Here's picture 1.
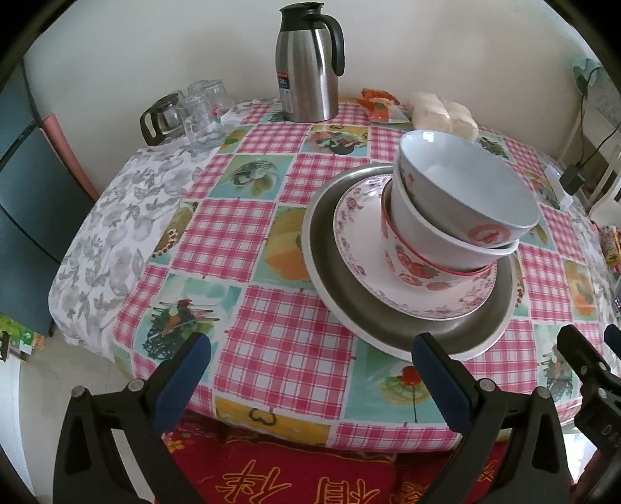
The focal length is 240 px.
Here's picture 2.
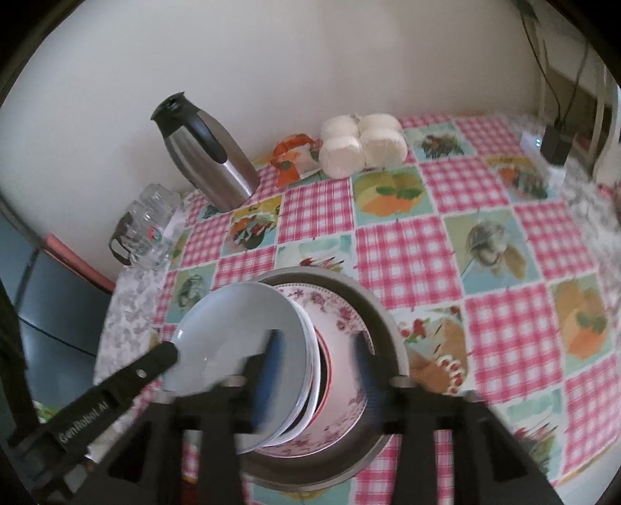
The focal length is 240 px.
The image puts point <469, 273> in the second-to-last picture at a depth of 0.145 metres.
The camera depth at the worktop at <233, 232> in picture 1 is 0.304 metres.
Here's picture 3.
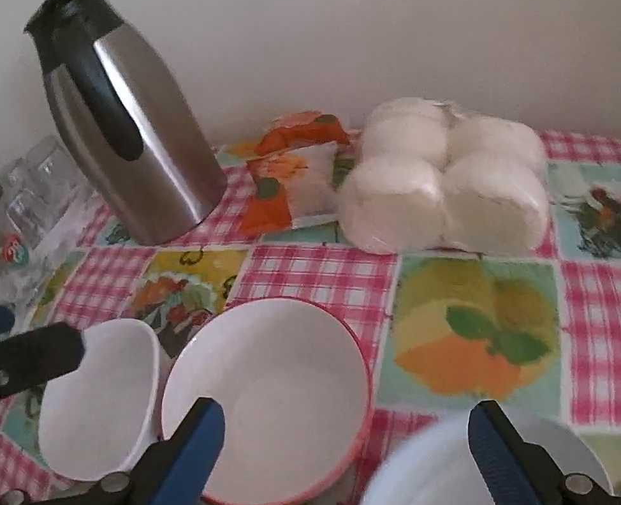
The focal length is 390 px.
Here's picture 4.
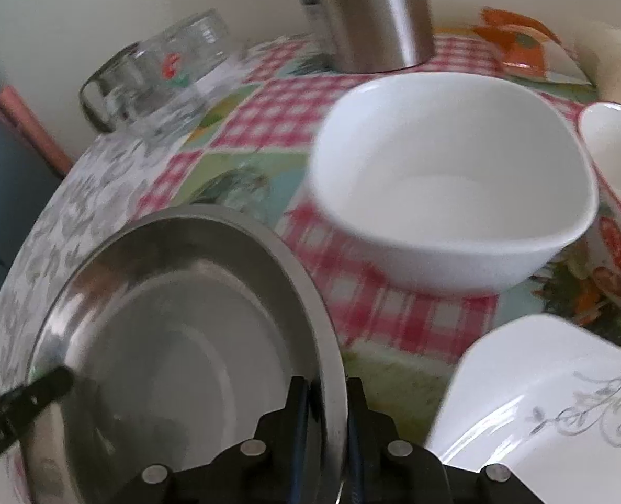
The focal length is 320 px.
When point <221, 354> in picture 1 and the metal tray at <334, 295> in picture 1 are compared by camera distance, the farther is point <221, 354> in picture 1.
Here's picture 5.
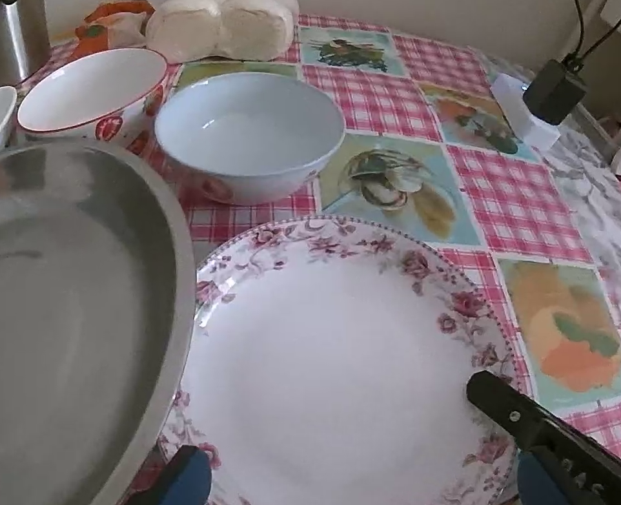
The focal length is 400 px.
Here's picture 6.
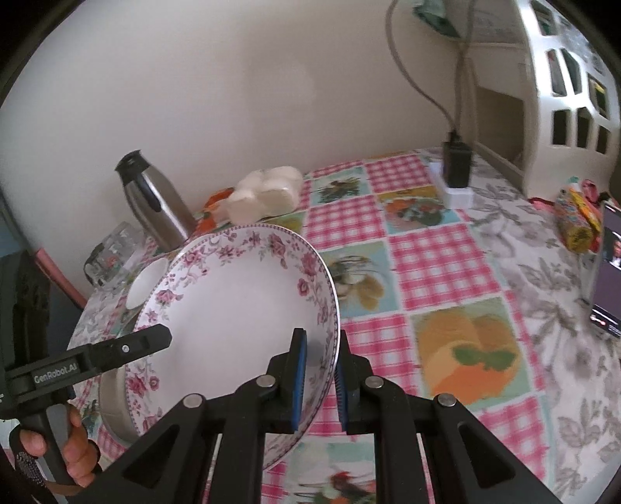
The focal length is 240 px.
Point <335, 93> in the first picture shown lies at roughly 0.415 metres from the camera.
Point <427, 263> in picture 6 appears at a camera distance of 0.274 metres.
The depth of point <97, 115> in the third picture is 0.246 metres.
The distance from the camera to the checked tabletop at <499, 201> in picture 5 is 0.307 metres.
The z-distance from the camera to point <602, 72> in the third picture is 0.295 metres.
